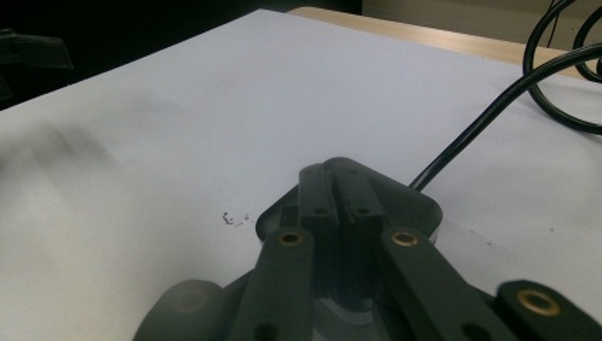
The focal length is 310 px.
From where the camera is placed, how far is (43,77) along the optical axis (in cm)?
50.2

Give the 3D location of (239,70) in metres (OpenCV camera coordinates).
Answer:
(-0.076, -0.124, 0.384)

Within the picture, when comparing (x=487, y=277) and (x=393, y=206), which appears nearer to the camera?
(x=393, y=206)

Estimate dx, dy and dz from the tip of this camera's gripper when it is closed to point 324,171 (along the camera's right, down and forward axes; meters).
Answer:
(0.000, -0.006, 0.008)

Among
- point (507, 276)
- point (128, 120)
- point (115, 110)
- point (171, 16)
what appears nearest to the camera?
point (507, 276)

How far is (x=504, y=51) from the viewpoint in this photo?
352 mm

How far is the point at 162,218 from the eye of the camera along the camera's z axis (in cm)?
21.9

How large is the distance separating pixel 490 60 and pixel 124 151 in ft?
1.220

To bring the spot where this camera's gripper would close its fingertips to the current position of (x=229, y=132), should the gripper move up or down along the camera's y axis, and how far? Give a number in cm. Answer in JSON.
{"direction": "up", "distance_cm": 4.1}

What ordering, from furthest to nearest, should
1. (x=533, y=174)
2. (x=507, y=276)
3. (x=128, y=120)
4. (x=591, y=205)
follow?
(x=128, y=120) → (x=533, y=174) → (x=591, y=205) → (x=507, y=276)

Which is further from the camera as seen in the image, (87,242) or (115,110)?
(115,110)

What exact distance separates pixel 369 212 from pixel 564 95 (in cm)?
27.8

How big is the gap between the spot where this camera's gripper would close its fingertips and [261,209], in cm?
10.8

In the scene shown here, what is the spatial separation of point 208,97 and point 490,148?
278 millimetres

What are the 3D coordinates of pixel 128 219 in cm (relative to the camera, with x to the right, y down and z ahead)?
(-12.5, 3.6, 22.3)

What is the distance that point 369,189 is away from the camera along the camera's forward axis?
92 mm

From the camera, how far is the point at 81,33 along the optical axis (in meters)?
0.566

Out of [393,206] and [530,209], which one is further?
[530,209]

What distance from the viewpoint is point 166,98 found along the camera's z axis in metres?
0.357

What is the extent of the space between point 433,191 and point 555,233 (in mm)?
67

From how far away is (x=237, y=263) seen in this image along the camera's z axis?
0.184 meters

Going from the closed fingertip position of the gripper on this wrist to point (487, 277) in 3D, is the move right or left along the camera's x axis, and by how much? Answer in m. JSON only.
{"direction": "right", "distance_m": 0.087}

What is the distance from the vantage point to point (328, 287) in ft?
0.274

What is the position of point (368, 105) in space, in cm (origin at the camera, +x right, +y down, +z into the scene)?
(6.3, -5.9, 28.6)

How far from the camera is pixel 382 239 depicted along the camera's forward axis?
70 mm

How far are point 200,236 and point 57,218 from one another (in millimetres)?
126

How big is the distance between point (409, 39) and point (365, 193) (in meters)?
0.392
